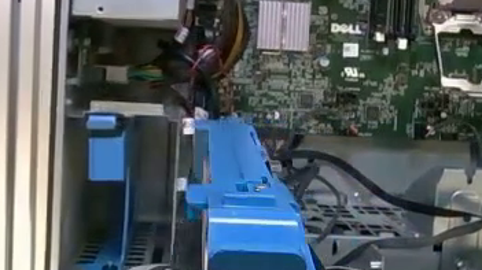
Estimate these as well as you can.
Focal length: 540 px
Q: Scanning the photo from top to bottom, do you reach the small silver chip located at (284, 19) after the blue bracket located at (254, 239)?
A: no
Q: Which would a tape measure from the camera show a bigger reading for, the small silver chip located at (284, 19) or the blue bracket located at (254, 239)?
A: the small silver chip
